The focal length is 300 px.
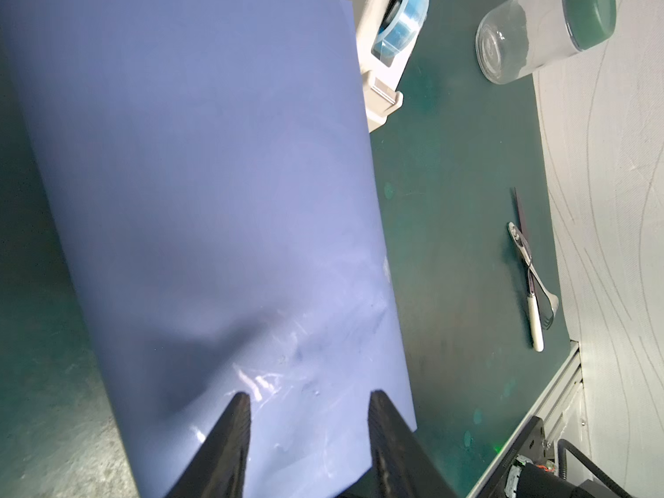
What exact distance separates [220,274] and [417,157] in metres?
0.256

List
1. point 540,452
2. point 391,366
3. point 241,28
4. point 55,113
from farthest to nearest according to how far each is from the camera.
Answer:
1. point 540,452
2. point 391,366
3. point 241,28
4. point 55,113

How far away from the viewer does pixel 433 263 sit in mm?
322

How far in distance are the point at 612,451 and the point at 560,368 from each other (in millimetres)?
234

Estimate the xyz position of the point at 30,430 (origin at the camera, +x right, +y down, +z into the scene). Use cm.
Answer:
(-14.2, 8.0, 12.9)

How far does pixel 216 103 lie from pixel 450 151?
0.301 metres

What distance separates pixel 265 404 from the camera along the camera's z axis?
0.393 ft

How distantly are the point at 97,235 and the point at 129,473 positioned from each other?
138mm

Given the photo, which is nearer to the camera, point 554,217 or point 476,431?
point 476,431

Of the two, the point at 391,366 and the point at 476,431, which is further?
the point at 476,431

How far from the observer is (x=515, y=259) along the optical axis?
440 mm

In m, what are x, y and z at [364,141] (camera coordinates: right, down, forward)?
(0.016, -0.053, 0.156)

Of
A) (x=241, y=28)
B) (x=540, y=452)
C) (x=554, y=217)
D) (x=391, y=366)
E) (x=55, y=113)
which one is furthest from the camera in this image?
(x=554, y=217)

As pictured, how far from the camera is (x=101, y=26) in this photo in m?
0.086

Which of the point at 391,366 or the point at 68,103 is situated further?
the point at 391,366

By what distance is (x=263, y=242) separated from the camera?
0.384 ft

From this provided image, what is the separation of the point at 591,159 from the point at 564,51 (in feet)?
0.818

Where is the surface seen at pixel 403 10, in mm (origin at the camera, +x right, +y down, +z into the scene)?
(50, -159, 212)

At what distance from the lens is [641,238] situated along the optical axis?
495 mm

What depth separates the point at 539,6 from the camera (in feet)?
1.058

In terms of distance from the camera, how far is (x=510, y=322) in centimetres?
42.6

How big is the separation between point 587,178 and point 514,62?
0.881ft

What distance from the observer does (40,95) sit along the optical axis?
3.26 inches
